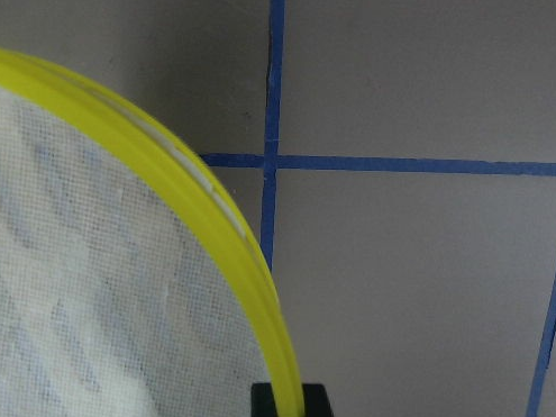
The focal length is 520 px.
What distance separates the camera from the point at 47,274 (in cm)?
15.3

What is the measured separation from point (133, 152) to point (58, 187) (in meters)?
0.042

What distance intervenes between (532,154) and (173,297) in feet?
1.101

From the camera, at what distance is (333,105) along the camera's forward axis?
375 millimetres

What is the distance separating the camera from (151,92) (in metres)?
0.362

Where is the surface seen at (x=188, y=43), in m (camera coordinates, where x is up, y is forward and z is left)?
(0.113, 0.356, 0.062)

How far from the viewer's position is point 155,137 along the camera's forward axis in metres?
0.129

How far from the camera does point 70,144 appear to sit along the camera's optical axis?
142 mm

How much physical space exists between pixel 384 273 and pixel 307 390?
273 millimetres

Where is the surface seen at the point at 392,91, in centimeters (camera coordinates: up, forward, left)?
(8.3, 37.7, -8.2)

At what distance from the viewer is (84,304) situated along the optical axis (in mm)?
155

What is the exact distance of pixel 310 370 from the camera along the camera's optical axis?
0.427 meters

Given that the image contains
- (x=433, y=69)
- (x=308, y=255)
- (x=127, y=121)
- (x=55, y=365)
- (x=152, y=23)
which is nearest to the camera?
(x=127, y=121)

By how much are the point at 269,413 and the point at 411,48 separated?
0.303 m

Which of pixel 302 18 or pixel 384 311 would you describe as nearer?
pixel 302 18

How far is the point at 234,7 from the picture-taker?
1.159 ft

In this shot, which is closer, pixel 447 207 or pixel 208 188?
pixel 208 188

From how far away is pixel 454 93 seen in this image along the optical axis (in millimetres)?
381

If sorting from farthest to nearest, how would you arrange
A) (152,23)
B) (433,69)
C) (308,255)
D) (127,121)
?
(308,255), (433,69), (152,23), (127,121)

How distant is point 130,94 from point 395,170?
0.199 m

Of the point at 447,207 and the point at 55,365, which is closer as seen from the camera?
the point at 55,365

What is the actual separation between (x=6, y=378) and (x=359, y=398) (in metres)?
0.337

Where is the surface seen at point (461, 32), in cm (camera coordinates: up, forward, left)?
(12.3, 37.1, -12.7)
